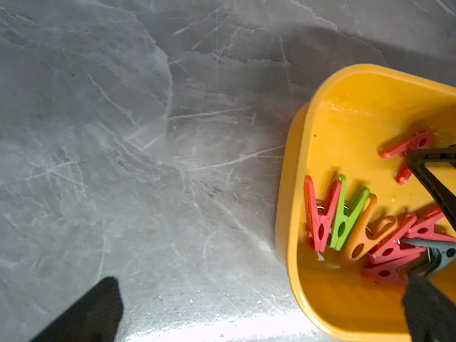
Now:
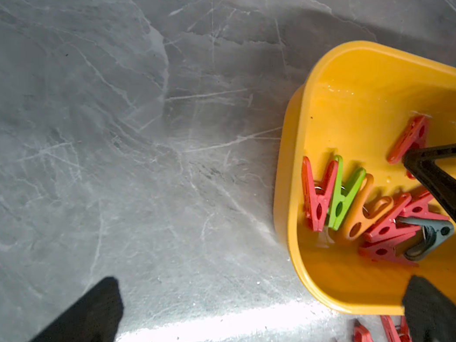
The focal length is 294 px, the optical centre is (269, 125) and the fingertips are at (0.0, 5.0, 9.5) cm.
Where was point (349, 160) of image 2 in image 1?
[353, 179]
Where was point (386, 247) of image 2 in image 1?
[389, 269]
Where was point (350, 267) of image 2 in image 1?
[352, 288]
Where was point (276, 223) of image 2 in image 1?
[277, 242]
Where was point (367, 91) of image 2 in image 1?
[372, 109]
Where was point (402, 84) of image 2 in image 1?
[408, 103]
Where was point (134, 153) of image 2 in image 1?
[138, 171]
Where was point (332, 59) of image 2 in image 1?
[337, 81]
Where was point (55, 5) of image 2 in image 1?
[63, 26]
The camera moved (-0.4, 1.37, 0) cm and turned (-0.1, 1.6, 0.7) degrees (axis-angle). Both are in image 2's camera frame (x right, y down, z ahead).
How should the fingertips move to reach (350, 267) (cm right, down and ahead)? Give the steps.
Match in image 1: (352, 288)
Lens distortion: small, but non-square pixels can throw off triangulation
Depth ≈ 23.1 cm
Right of the camera ≈ 6.5 cm
Down from the camera ≈ 10.5 cm
From the fingertips = (right, down, depth) − fingertips = (6.5, 10.5, 23.1) − (0.0, 5.0, 9.5) = (6.5, 5.5, 13.6) cm
Between the fingers? no
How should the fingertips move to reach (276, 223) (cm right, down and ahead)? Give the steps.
Match in image 1: (277, 242)
Lens distortion: small
Without the rotation = (277, 242) rotated by (0.1, -1.6, -0.7) degrees = (270, 241)
Shift in y = 241 − 223 = 18 px
Pixels from centre = 241 − 125 = 116 px
Depth = (focal length × move down − pixels from centre × move ahead) / shift = (294 × 1.37 − 116 × 0) / 18 = (402.78 − 0) / 18 = 402.78 / 18 = 22.4 cm
Right of the camera ≈ 0.5 cm
Down from the camera ≈ 7.0 cm
From the fingertips = (right, down, depth) − fingertips = (0.5, 7.0, 22.4) − (0.0, 5.0, 9.5) = (0.5, 2.0, 12.9) cm
Between the fingers? no
